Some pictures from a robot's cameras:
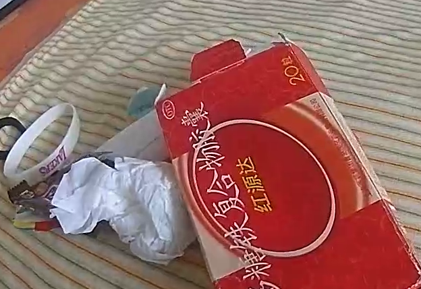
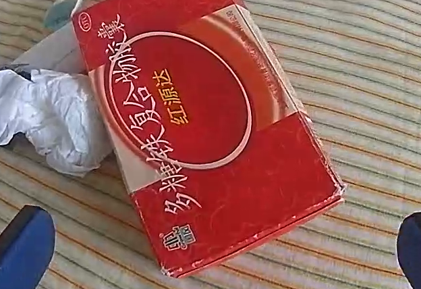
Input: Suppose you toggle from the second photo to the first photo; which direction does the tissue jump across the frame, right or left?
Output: right
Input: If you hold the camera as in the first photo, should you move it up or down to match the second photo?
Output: down
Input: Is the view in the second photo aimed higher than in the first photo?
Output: no
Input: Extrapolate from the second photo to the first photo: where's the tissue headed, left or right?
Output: right
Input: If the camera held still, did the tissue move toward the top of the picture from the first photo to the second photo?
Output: yes
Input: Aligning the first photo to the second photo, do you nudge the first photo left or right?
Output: left
